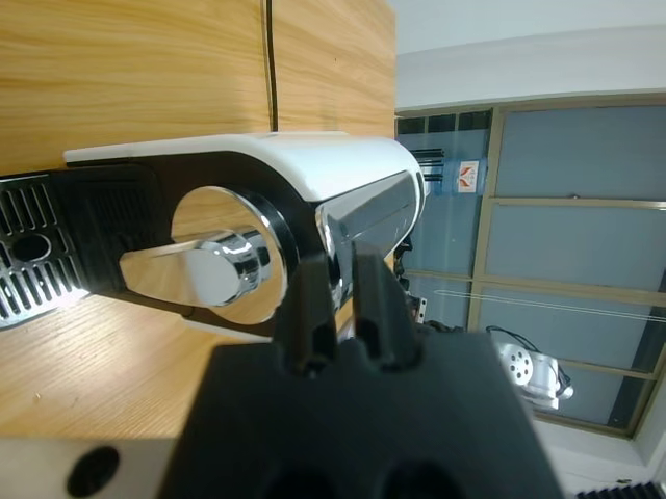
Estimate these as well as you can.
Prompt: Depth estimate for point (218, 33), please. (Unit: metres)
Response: 0.320 metres.

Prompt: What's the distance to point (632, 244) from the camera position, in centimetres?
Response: Its depth is about 210.1 centimetres.

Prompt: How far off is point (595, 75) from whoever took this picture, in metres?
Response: The depth is 1.449 metres.

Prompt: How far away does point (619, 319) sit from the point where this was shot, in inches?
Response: Roughly 90.2 inches from the viewpoint.

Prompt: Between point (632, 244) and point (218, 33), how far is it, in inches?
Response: Best guess: 109.8 inches.

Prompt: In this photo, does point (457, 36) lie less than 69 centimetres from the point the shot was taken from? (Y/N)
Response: N

